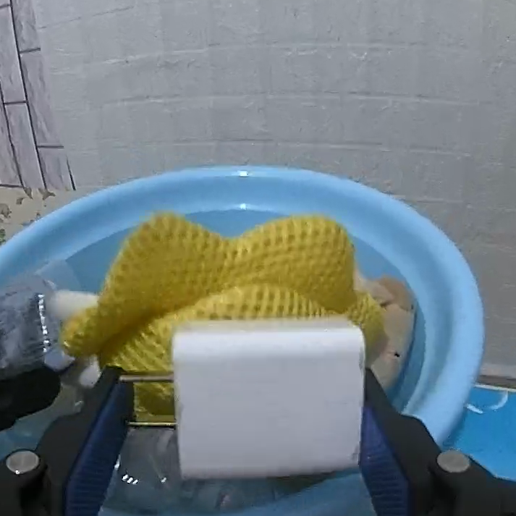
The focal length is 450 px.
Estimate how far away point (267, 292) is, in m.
0.133
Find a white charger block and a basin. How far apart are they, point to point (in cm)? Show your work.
White charger block: pixel (269, 396), depth ~ 10.1 cm
Basin: pixel (461, 292), depth ~ 17.3 cm
Offset across the image ~ 9.0 cm
Depth offset = 17.3 - 10.1 = 7.2 cm
Distance = sqrt(offset across the image**2 + depth offset**2) = sqrt(9.0**2 + 7.2**2) = 11.5 cm
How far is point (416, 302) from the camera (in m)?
0.206
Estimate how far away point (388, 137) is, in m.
0.599
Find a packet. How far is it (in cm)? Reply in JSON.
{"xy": [5, 328], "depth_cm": 15.1}
